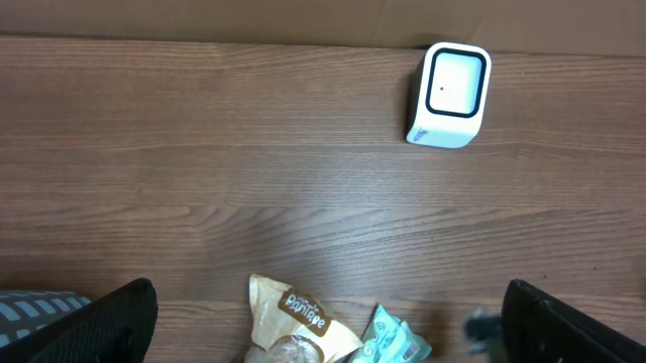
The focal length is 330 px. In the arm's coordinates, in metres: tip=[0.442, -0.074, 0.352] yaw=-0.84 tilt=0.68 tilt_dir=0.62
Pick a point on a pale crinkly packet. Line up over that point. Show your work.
Pale crinkly packet: pixel (299, 336)
Where the gripper would land: (299, 265)
Offset right in the picture ≈ 0.001 m
Offset up in the picture ≈ -0.079 m
Picture right, in the arm's axes = (cos(yaw), sin(yaw)) = (cos(-0.84), sin(-0.84)) = (0.667, -0.745)
Picture up, in the arm's axes = (-sin(yaw), cos(yaw)) = (0.745, 0.667)
Move = offset right × picture right + offset up × picture up = 0.001 × (0.667, -0.745) + (-0.079) × (0.745, 0.667) = (-0.058, -0.053) m
Target = tip + move = (0.442, -0.074) + (-0.058, -0.053) = (0.384, -0.127) m
Distance to move = √((-0.058)² + (-0.053)²) = 0.079 m
Lined up before the move (within 0.02 m)? 0.079 ≥ 0.02, so no
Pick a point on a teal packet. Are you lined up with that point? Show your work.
Teal packet: pixel (394, 346)
Where the gripper would land: (299, 265)
Offset right in the picture ≈ 0.120 m
Offset up in the picture ≈ -0.097 m
Picture right, in the arm's axes = (cos(yaw), sin(yaw)) = (cos(-0.84), sin(-0.84)) = (0.667, -0.745)
Picture up, in the arm's axes = (-sin(yaw), cos(yaw)) = (0.745, 0.667)
Move = offset right × picture right + offset up × picture up = 0.120 × (0.667, -0.745) + (-0.097) × (0.745, 0.667) = (0.008, -0.154) m
Target = tip + move = (0.442, -0.074) + (0.008, -0.154) = (0.450, -0.228) m
Distance to move = √(0.008² + (-0.154)²) = 0.154 m
Lined up (within 0.02 m)? 0.154 ≥ 0.02, so no
